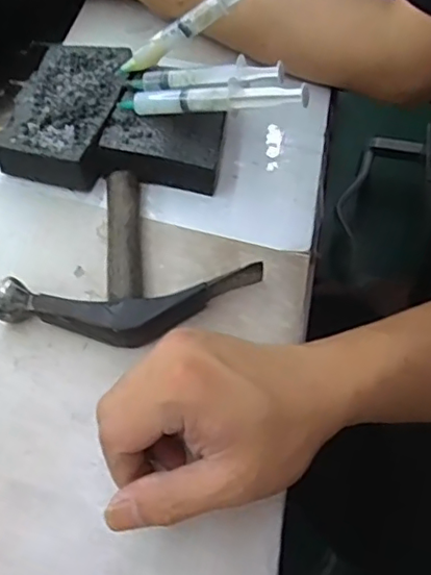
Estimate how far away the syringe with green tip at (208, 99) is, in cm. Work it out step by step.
Endpoints: (127, 105), (310, 93)
Real span ≈ 13.1 cm
Apparent span = √((310 − 127)² + (105 − 93)²) = 183 px
Focal length ≈ 610 px
Depth = focal length × real span ÷ apparent span = 610 × 13.1 ÷ 183 = 43.7 cm
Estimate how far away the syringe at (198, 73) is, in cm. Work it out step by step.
Endpoints: (129, 78), (282, 71)
Real span ≈ 11.4 cm
Apparent span = √((282 − 129)² + (78 − 71)²) = 153 px
Depth = focal length × real span ÷ apparent span = 610 × 11.4 ÷ 153 = 45.5 cm
